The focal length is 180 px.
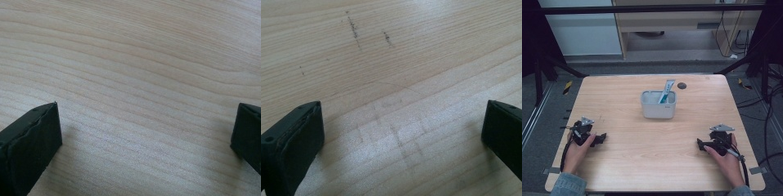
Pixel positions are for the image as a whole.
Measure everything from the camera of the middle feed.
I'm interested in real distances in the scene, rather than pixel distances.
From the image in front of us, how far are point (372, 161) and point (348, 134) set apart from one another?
2.1cm

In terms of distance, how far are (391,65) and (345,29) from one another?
0.159 feet

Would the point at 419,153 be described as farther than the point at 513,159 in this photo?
Yes

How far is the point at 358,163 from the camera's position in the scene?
0.10 meters

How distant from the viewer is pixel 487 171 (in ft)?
0.31

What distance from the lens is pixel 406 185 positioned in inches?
3.57

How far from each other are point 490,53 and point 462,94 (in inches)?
1.54

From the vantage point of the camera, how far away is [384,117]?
0.10 metres

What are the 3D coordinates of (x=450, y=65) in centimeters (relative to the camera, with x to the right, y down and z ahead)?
(3.9, -2.2, 12.0)

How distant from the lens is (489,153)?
9.7 cm

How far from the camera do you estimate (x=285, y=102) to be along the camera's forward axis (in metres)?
0.11

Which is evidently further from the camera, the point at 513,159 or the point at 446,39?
the point at 446,39

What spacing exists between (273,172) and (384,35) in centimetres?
10.8

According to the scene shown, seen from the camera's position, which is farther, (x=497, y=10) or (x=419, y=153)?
(x=497, y=10)

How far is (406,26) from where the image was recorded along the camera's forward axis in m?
0.13

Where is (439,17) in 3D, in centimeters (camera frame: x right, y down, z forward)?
(3.7, -6.2, 13.8)

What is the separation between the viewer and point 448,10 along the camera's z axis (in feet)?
0.46
